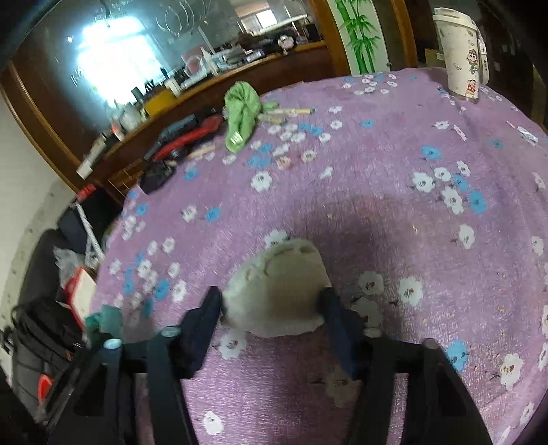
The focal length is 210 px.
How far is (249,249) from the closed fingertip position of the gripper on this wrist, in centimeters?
6.0

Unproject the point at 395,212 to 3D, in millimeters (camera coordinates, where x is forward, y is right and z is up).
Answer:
(148, 102, 19)

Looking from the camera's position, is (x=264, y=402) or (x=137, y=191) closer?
(x=264, y=402)

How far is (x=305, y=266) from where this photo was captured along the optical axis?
111mm

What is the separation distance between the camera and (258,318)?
10.2cm

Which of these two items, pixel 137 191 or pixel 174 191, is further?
pixel 137 191

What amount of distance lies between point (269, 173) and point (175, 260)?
142 mm

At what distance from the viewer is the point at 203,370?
5.20 inches

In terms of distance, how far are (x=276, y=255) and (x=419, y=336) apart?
0.343 feet

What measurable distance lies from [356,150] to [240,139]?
0.573 feet

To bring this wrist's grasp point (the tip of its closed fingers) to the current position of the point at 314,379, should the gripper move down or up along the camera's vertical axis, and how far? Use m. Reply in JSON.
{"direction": "down", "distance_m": 0.052}

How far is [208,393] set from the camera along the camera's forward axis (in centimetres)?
12.0

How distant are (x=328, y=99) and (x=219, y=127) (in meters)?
0.220

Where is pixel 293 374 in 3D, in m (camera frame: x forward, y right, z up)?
(0.112, 0.015, -0.089)

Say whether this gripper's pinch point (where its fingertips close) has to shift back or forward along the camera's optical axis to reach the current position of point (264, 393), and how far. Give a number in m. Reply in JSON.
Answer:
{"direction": "back", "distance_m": 0.019}

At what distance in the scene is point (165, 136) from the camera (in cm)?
36.2

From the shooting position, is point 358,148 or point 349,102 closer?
point 358,148

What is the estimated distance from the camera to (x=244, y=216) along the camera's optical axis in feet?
0.677

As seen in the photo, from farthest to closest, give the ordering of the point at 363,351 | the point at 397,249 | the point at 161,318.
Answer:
1. the point at 161,318
2. the point at 397,249
3. the point at 363,351

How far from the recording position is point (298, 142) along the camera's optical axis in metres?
0.248

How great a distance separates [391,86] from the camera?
275 mm

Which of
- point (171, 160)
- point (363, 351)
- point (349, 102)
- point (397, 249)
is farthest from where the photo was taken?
point (171, 160)

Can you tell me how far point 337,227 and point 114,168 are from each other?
99.9 cm

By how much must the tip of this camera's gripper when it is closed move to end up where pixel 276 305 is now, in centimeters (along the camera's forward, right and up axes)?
(-2.6, 0.2, 0.1)

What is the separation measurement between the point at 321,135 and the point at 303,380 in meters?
0.263

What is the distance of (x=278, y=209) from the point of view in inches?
7.68

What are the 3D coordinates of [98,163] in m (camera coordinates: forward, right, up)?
(0.661, -0.770, 0.325)
